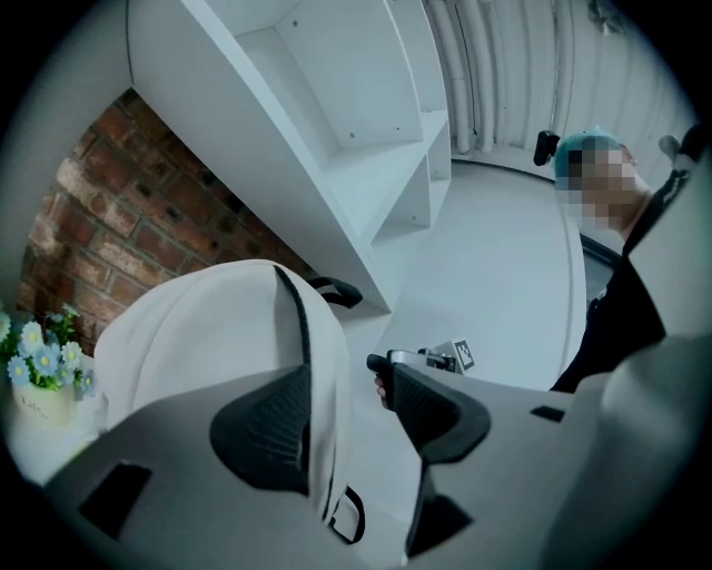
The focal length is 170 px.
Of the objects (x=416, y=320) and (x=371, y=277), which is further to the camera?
(x=416, y=320)

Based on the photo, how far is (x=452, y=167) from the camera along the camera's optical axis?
1.117 m

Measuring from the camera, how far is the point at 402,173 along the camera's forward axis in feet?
0.893

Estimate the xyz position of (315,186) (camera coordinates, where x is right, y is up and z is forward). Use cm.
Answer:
(-3.9, 9.2, 14.4)

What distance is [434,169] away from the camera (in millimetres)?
599

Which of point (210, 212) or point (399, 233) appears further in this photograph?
point (399, 233)

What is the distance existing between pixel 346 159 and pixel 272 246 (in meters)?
0.302

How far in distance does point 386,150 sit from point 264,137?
319 mm

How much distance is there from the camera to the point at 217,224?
0.296 metres

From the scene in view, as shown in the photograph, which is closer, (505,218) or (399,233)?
(399,233)

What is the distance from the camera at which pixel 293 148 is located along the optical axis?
0.362ft

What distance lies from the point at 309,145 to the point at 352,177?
0.160 meters

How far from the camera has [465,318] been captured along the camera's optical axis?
0.653 meters

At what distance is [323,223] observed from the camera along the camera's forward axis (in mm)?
206

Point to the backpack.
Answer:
[188, 335]

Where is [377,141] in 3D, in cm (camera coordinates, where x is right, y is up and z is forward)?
(5.5, 35.9, 34.9)

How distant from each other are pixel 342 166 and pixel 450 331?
723 mm

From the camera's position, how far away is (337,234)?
0.705ft
